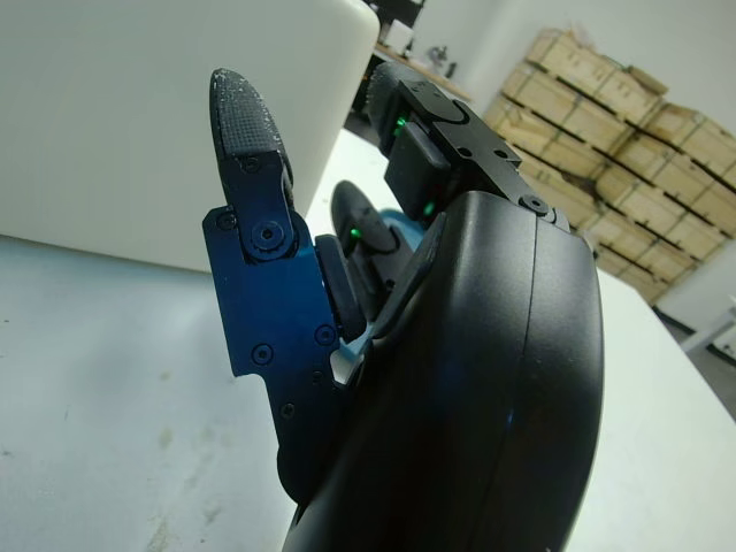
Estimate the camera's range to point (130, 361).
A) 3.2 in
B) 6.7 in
B
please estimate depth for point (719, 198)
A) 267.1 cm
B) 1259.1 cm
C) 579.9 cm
A
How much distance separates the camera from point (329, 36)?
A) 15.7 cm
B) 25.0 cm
A
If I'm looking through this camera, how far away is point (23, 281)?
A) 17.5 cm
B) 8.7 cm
A
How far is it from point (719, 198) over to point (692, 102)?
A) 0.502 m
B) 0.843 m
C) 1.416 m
B
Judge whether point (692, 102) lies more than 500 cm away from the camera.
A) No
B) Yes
A
